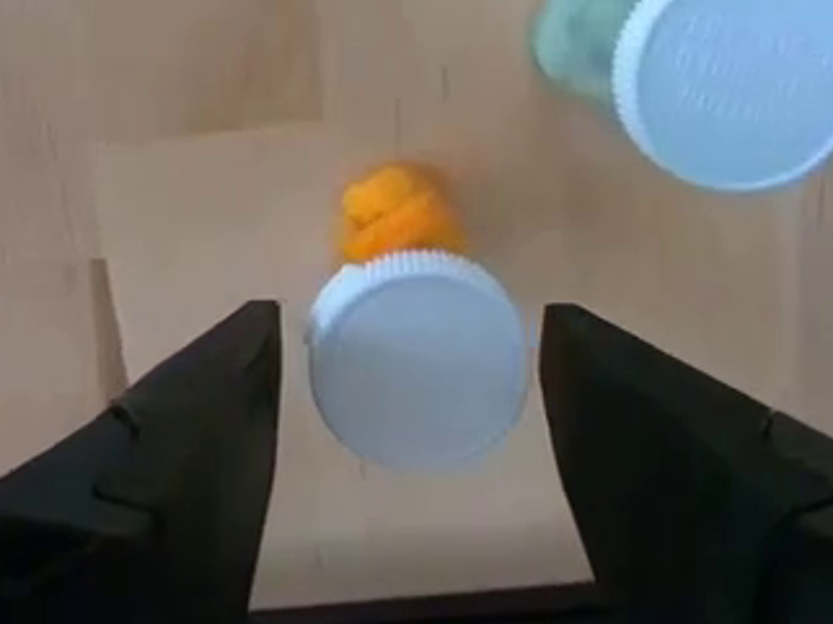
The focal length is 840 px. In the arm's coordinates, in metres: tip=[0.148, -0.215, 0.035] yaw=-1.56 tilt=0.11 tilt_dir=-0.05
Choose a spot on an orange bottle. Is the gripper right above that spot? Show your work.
Orange bottle: at (397, 218)
Going straight down, the gripper lands at: (426, 344)
Error right in the image ≈ -0.002 m
Error up in the image ≈ 0.005 m
Image right, in the arm's axes = (cos(yaw), sin(yaw)) = (cos(-1.56), sin(-1.56)) = (0.011, -1.000)
Image up, in the arm's axes = (-sin(yaw), cos(yaw)) = (1.000, 0.011)
Move = error right × image right + error up × image up = -0.002 × (0.011, -1.000) + 0.005 × (1.000, 0.011) = (0.005, 0.002) m
New position = tip + move = (0.148, -0.215) + (0.005, 0.002) = (0.153, -0.213) m
Length of the move = √(0.005² + 0.002²) = 0.005 m
Lined up (within 0.02 m)? 0.005 < 0.02, so yes
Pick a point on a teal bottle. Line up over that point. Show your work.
Teal bottle: at (707, 63)
Going straight down, the gripper lands at: (426, 344)
Error right in the image ≈ 0.029 m
Error up in the image ≈ 0.037 m
Image right, in the arm's axes = (cos(yaw), sin(yaw)) = (cos(-1.56), sin(-1.56)) = (0.011, -1.000)
Image up, in the arm's axes = (-sin(yaw), cos(yaw)) = (1.000, 0.011)
Move = error right × image right + error up × image up = 0.029 × (0.011, -1.000) + 0.037 × (1.000, 0.011) = (0.037, -0.029) m
New position = tip + move = (0.148, -0.215) + (0.037, -0.029) = (0.185, -0.244) m
Length of the move = √(0.037² + (-0.029)²) = 0.047 m
Lined up before moving (within 0.02 m)? 0.047 ≥ 0.02, so no
